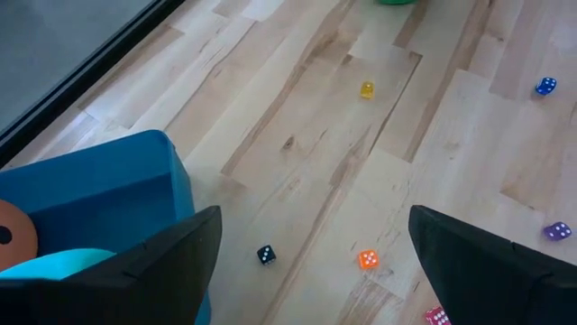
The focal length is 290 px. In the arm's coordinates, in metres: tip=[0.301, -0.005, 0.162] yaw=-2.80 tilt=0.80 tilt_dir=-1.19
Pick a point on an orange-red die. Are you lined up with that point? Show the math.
Orange-red die: at (367, 256)
Spot straight below the gripper: (311, 270)
Error right in the image: about 0.051 m
Error up in the image: about 0.010 m
Image right, in the arm's axes = (cos(yaw), sin(yaw)) = (cos(-2.80), sin(-2.80)) = (-0.942, -0.335)
Image up, in the arm's axes = (-sin(yaw), cos(yaw)) = (0.335, -0.942)
Move = error right * image right + error up * image up = 0.051 * (-0.942, -0.335) + 0.010 * (0.335, -0.942) = (-0.045, -0.027) m
New position = tip + move = (0.301, -0.005) + (-0.045, -0.027) = (0.256, -0.032) m
Distance to move = sqrt((-0.045)^2 + (-0.027)^2) = 0.052 m
Lined up (within 0.02 m)? 0.052 >= 0.02, so no
